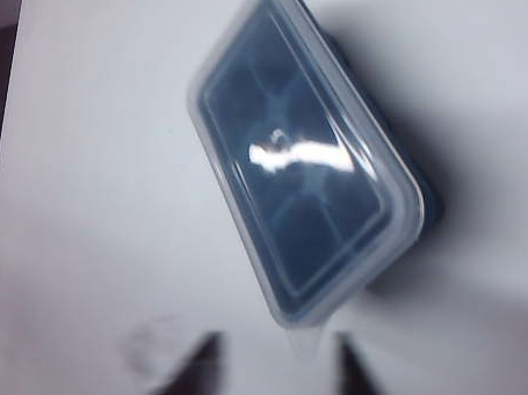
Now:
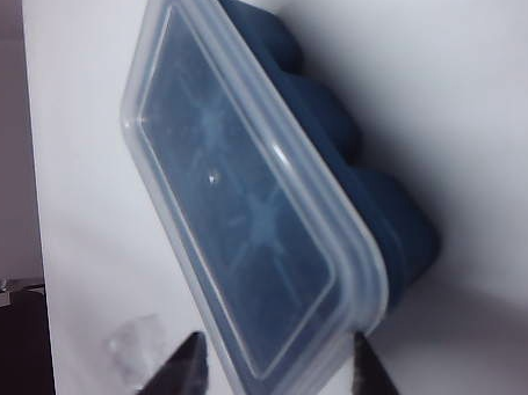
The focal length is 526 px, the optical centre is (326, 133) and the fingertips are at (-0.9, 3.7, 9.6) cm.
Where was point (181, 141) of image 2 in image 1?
[244, 114]
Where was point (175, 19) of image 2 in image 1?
[263, 21]
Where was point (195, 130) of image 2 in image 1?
[260, 106]
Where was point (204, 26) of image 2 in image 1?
[293, 28]
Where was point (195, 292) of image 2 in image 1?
[242, 233]
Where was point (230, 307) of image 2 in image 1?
[275, 242]
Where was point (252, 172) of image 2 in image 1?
[311, 139]
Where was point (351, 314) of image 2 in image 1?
[393, 236]
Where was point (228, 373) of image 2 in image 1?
[265, 293]
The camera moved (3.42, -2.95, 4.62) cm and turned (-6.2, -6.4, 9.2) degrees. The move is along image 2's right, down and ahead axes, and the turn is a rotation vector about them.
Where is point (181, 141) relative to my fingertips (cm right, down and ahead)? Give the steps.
Same point in image 1: (244, 114)
Lens distortion: small
With the camera's turn undone = (244, 114) rotated by (6.2, 6.4, -9.2) degrees = (296, 66)
Disparity in x = 296 − 181 = 115 px
Pixels from centre = 296 − 326 = -30 px
Depth = (focal length × move right − pixels from centre × move ahead) ÷ disparity = (526 × 3.42 − (-30) × 4.62) ÷ 115 = (1798.92 − (-138.6)) ÷ 115 = 1937.52 ÷ 115 = 16.8 cm
Right of the camera = (x − centre x) × depth ÷ focal length = (181 − 326) × 16.8 ÷ 526 = -4.6 cm
Down from the camera = (y − centre y) × depth ÷ focal length = (141 − 133) × 16.8 ÷ 526 = 0.3 cm
Offset = (right, down, depth) − fingertips = (-4.6, 0.3, 16.8) − (-0.9, 3.7, 9.6) = (-3.7, -3.4, 7.2) cm
Between the fingers? no
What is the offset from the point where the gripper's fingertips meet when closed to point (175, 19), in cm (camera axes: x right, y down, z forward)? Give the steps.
Same point in image 1: (263, 21)
Lens distortion: small
With the camera's turn undone = (263, 21) rotated by (6.2, 6.4, -9.2) degrees = (299, -31)
Disparity in x = 299 − 175 = 124 px
Pixels from centre = 299 − 326 = -27 px
Depth = (focal length × move right − pixels from centre × move ahead) ÷ disparity = (526 × 3.42 − (-27) × 4.62) ÷ 124 = (1798.92 − (-124.74)) ÷ 124 = 1923.66 ÷ 124 = 15.5 cm
Right of the camera = (x − centre x) × depth ÷ focal length = (175 − 326) × 15.5 ÷ 526 = -4.4 cm
Down from the camera = (y − centre y) × depth ÷ focal length = (19 − 133) × 15.5 ÷ 526 = -3.4 cm
Offset = (right, down, depth) − fingertips = (-4.4, -3.4, 15.5) − (-0.9, 3.7, 9.6) = (-3.5, -7.1, 5.9) cm
Between the fingers? no
